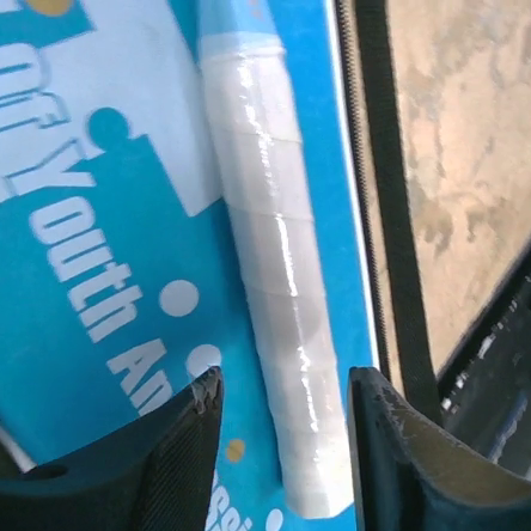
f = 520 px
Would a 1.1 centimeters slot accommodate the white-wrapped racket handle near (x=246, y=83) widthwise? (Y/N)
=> N
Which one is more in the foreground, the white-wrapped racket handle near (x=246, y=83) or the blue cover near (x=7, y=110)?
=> blue cover
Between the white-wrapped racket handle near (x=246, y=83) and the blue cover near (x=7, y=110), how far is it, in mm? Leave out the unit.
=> 60
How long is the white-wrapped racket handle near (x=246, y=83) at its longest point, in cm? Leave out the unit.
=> 16.1
